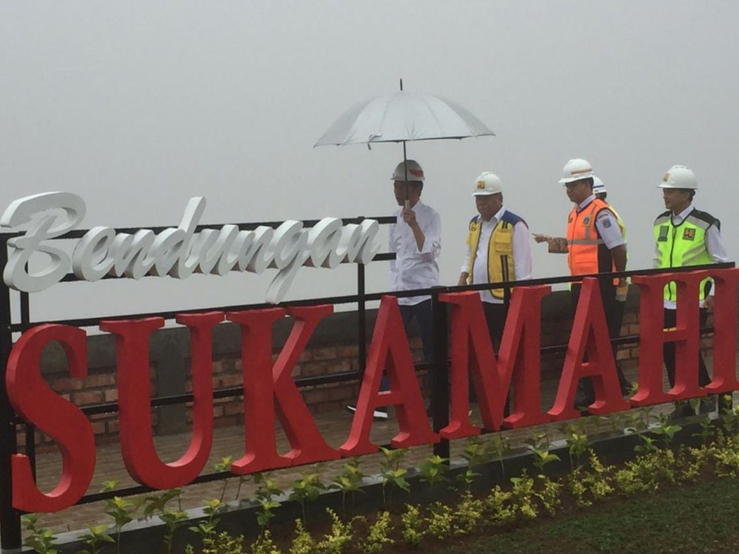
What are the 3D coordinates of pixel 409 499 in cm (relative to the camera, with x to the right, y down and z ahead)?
(19, 107, 644)

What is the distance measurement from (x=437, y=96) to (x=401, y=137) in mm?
639

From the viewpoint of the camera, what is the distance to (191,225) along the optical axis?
5.72 meters

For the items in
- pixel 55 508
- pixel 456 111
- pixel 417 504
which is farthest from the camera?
pixel 456 111

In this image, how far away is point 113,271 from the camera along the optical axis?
5.52 meters

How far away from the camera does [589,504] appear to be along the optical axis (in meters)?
6.55

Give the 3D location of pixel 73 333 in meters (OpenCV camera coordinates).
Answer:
(-1.21, 0.23, 5.45)

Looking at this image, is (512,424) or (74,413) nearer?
(74,413)

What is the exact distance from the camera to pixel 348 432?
8.36m

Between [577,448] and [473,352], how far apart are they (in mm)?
831

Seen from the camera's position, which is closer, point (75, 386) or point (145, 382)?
point (145, 382)

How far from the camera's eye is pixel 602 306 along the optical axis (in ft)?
23.3

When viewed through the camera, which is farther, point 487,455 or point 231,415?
point 231,415

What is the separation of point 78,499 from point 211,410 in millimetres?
731

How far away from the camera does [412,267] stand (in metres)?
8.60

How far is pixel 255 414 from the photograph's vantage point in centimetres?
593

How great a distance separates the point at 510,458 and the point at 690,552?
1.27 metres

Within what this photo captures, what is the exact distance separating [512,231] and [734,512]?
8.88ft

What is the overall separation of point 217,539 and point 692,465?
2.78 meters

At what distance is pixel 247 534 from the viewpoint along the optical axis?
592 cm

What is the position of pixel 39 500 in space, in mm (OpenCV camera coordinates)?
(-1315, 891, 5313)

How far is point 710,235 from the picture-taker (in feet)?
26.6

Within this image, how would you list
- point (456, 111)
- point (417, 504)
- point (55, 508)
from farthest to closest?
1. point (456, 111)
2. point (417, 504)
3. point (55, 508)
